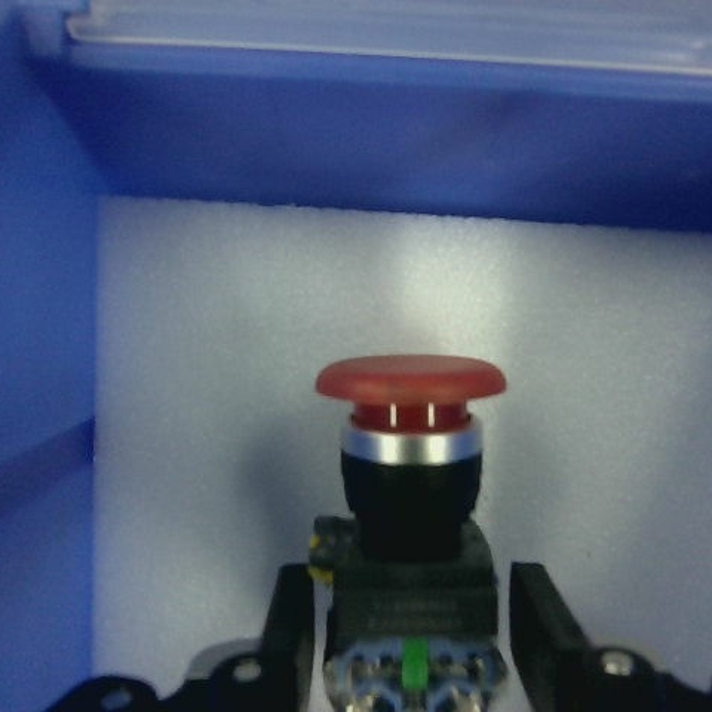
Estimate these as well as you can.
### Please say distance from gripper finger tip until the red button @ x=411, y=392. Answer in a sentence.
I estimate 6.0cm.

